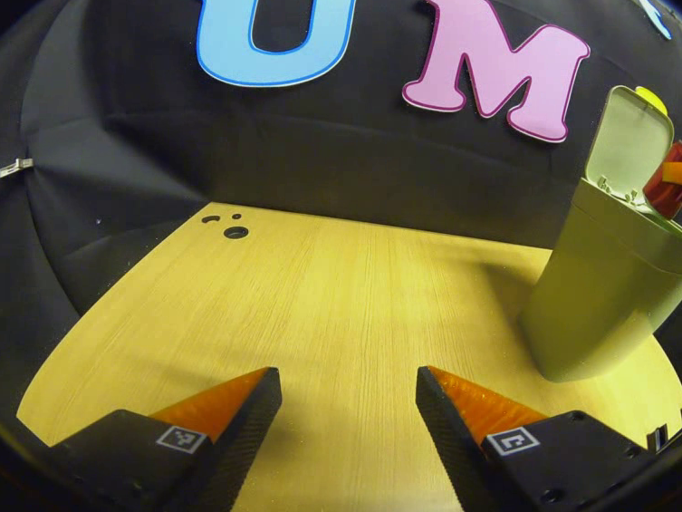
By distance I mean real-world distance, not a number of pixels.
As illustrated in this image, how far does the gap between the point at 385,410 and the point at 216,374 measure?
0.206 m

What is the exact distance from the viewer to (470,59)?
35.8 centimetres

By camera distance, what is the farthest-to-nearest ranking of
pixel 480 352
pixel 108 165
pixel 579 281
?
pixel 108 165
pixel 480 352
pixel 579 281

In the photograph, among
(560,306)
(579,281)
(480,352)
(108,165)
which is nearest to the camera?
(579,281)

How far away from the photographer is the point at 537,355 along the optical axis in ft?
1.149

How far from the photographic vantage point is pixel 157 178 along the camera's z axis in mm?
580

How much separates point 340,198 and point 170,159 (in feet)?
1.366

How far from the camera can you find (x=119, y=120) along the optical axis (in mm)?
456

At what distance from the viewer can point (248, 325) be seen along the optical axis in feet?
1.266

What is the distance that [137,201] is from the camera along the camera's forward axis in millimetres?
581

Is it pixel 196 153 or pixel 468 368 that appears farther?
pixel 196 153

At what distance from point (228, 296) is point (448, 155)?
493 millimetres

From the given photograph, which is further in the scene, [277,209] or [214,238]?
[277,209]

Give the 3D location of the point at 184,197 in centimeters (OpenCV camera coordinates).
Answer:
(-39.3, -16.4, 63.9)

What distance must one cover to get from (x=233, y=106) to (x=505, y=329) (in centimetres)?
67.7

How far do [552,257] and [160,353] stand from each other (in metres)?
0.585

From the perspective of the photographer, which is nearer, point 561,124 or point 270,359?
point 270,359

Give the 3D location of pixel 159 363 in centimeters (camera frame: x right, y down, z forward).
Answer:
(-23.2, 15.9, 29.7)

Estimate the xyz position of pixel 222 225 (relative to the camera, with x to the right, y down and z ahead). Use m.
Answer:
(-0.275, -0.079, 0.630)

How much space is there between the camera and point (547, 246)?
0.637 m

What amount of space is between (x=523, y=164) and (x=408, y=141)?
0.254 meters

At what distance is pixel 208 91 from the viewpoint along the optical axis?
43.9cm

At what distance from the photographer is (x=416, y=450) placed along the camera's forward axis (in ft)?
0.791
